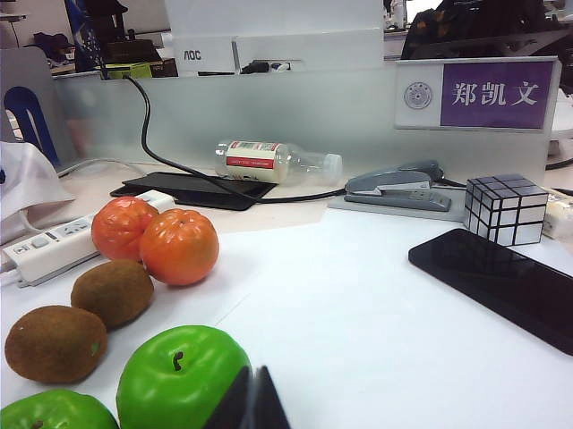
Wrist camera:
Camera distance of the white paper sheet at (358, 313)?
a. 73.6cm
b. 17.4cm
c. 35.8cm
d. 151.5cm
c.
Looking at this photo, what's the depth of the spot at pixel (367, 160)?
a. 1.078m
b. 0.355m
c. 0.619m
c.
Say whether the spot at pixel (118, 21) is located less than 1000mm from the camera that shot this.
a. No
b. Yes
a.
